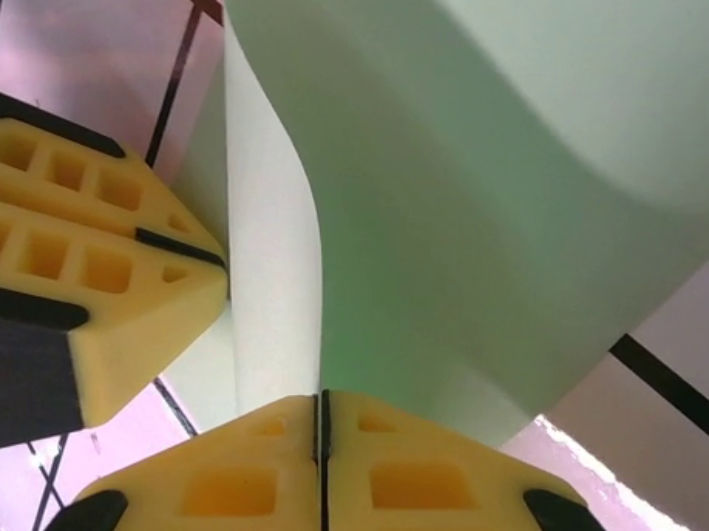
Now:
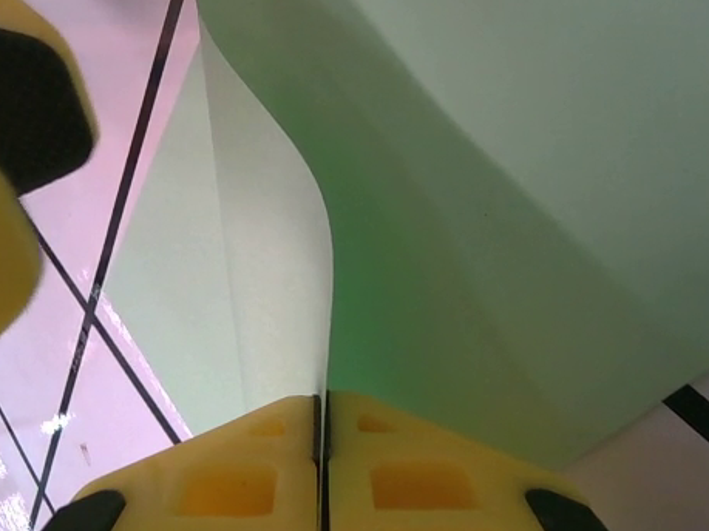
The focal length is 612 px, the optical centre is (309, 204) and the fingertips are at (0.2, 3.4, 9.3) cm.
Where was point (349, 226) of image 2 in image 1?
[341, 220]
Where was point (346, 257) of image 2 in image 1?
[337, 249]
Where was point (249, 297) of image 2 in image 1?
[253, 291]
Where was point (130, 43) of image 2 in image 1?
[143, 74]
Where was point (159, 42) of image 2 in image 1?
[174, 66]
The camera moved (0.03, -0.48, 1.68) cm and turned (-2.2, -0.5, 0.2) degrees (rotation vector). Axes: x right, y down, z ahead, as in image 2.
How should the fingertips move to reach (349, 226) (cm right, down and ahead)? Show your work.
Match in image 1: (341, 220)
Lens distortion: small
With the camera's turn undone = (341, 220) rotated by (2.2, 0.5, -0.2) degrees = (346, 196)
Disparity in y = 196 − 226 = -30 px
Pixels from centre = 196 − 204 = -8 px
Depth = (focal length × move down − pixels from centre × move ahead) ÷ disparity = (612 × (-0.48) − (-8) × 1.68) ÷ (-30) = (-293.76 − (-13.44)) ÷ (-30) = -280.32 ÷ (-30) = 9.3 cm
Right of the camera = (x − centre x) × depth ÷ focal length = (349 − 309) × 9.3 ÷ 612 = 0.6 cm
Down from the camera = (y − centre y) × depth ÷ focal length = (226 − 204) × 9.3 ÷ 612 = 0.3 cm
From the fingertips = (right, down, depth) − fingertips = (0.6, 0.3, 9.3) − (0.2, 3.4, 9.3) = (0.4, -3.1, 0.0) cm
Between the fingers? no
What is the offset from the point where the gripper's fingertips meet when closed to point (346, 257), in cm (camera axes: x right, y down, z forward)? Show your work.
Match in image 1: (337, 249)
Lens distortion: small
With the camera's turn undone = (337, 249) rotated by (2.2, 0.5, -0.2) degrees = (342, 225)
Disparity in y = 225 − 257 = -32 px
Pixels from centre = 225 − 204 = 21 px
Depth = (focal length × move down − pixels from centre × move ahead) ÷ disparity = (612 × (-0.48) − 21 × 1.68) ÷ (-32) = (-293.76 − 35.28) ÷ (-32) = -329.04 ÷ (-32) = 10.3 cm
Right of the camera = (x − centre x) × depth ÷ focal length = (346 − 309) × 10.3 ÷ 612 = 0.6 cm
Down from the camera = (y − centre y) × depth ÷ focal length = (257 − 204) × 10.3 ÷ 612 = 0.9 cm
From the fingertips = (right, down, depth) − fingertips = (0.6, 0.9, 10.3) − (0.2, 3.4, 9.3) = (0.4, -2.5, 1.0) cm
Between the fingers? no
